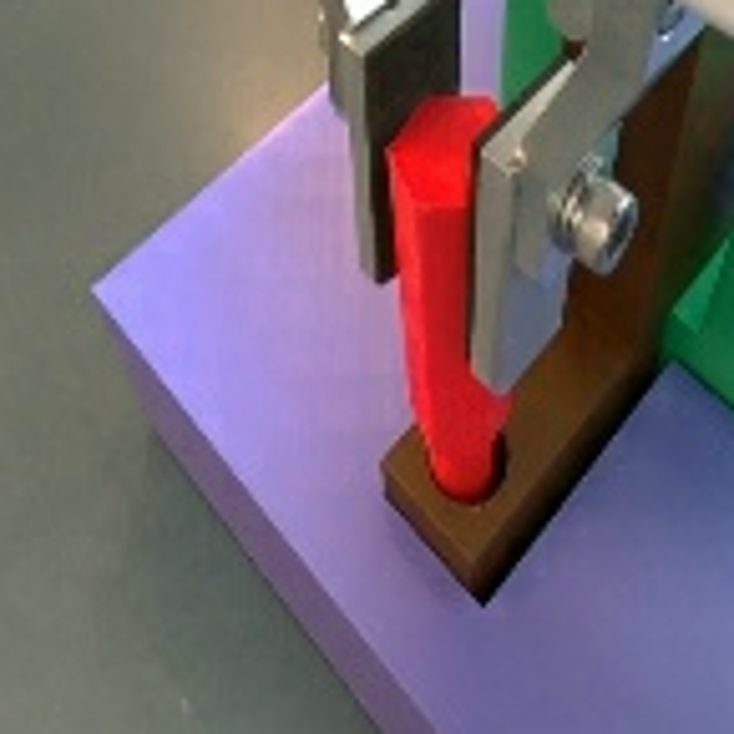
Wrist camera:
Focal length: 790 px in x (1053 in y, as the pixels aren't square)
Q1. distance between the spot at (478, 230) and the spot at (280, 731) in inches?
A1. 5.5 in

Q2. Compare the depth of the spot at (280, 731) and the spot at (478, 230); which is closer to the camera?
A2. The spot at (478, 230)

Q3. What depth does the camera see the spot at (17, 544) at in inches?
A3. 10.2 in

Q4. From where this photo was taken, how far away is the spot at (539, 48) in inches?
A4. 7.8 in

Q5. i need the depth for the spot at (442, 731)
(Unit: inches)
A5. 6.6 in

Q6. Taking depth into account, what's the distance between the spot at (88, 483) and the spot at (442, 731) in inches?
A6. 6.0 in

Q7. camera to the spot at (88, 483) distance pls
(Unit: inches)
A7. 10.5 in

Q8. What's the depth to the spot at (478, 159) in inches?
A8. 5.0 in

